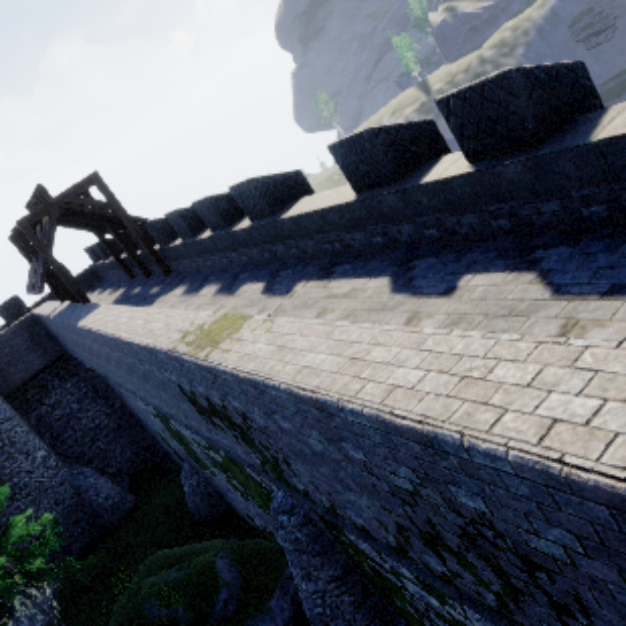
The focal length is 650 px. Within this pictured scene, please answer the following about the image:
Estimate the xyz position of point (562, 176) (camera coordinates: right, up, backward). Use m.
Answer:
(2.85, 1.55, -7.21)

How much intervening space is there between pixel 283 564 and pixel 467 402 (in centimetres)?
1550

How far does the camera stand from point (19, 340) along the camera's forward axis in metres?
33.1

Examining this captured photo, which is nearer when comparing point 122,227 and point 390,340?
point 390,340

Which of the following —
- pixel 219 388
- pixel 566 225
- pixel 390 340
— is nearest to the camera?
pixel 390 340

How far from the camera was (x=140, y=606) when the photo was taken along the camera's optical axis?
1942cm

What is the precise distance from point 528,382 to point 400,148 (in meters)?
7.02

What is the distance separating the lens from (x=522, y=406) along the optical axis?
12.0 ft

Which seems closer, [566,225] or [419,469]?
[419,469]

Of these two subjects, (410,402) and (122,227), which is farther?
(122,227)

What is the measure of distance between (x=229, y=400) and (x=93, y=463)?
97.4ft

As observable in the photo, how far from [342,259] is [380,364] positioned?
24.1 feet

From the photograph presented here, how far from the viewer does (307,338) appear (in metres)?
6.69

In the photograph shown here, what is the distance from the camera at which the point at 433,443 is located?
13.5ft

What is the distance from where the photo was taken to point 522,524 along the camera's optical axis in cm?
389

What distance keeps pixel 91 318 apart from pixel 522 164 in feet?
44.2

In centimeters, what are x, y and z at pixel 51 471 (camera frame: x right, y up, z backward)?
(-1245, -760, -3169)

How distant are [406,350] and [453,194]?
4390 millimetres

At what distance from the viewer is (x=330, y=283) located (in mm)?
11580

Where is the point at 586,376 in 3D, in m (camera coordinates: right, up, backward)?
(1.54, -0.36, -3.55)

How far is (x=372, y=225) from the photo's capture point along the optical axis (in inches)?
434

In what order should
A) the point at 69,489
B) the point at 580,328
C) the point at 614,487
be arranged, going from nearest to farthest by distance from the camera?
the point at 614,487 < the point at 580,328 < the point at 69,489

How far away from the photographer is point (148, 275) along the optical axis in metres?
25.9
